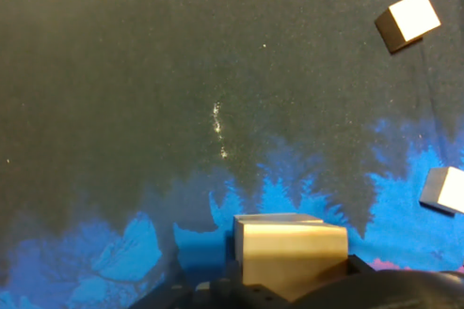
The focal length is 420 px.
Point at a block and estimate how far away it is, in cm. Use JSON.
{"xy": [454, 187], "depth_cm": 32.1}
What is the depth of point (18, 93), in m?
0.34
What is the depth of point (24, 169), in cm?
34.2
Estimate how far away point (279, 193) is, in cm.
34.7
